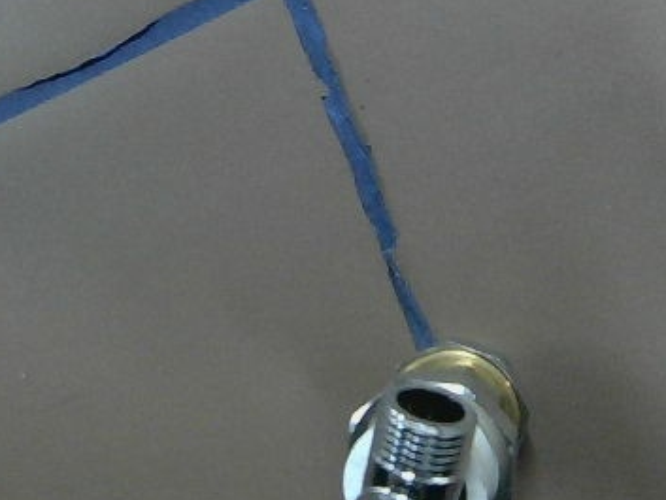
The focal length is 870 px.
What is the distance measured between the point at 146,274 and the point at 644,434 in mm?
178

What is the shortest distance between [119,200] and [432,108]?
12.2 cm

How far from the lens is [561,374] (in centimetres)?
28.4

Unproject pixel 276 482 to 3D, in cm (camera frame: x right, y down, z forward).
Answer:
(-2.0, 8.1, 31.4)

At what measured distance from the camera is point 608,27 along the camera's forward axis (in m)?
0.27

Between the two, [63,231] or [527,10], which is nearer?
[527,10]

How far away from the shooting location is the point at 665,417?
0.906 ft

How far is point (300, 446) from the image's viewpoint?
1.019 ft

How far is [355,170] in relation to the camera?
29.8cm

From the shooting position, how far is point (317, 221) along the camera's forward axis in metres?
0.30

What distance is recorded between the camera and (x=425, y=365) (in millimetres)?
274

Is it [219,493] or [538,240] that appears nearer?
[538,240]

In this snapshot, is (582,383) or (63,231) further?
(63,231)

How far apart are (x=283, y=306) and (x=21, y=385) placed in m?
0.11

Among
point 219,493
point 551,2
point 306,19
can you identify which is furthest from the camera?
point 219,493

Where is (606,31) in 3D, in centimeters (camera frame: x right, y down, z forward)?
(8.6, -6.9, 27.2)

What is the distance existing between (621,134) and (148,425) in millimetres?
195

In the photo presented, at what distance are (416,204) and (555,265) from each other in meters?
0.05

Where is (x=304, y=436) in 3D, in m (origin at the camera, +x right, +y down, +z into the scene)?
(-0.010, 0.065, 0.310)

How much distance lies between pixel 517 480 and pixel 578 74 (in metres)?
0.13

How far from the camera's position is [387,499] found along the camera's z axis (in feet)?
0.62

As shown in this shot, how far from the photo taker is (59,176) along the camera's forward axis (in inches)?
13.01

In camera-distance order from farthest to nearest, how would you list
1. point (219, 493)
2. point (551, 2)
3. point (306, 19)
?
1. point (219, 493)
2. point (306, 19)
3. point (551, 2)
